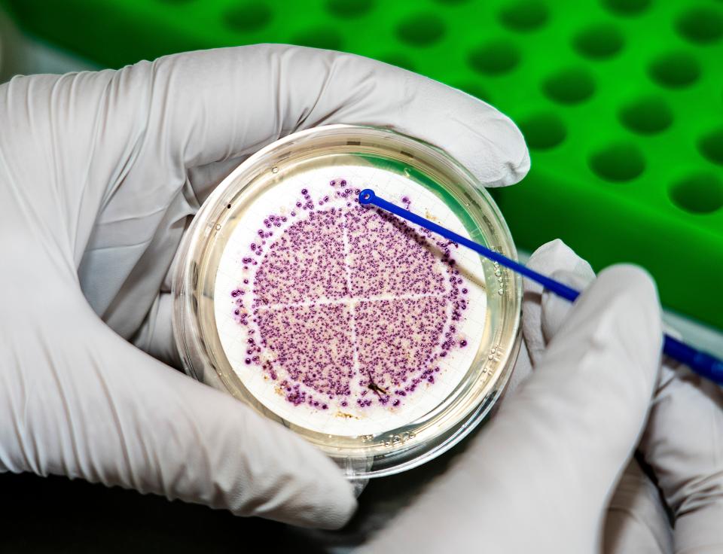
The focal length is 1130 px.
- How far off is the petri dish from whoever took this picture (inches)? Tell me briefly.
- I'd estimate 7.6 inches.
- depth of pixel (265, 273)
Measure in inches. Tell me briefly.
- Maybe 7.7 inches.
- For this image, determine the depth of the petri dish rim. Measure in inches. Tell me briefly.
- Around 7.8 inches.
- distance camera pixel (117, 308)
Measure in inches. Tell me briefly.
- Somewhere near 8.4 inches.
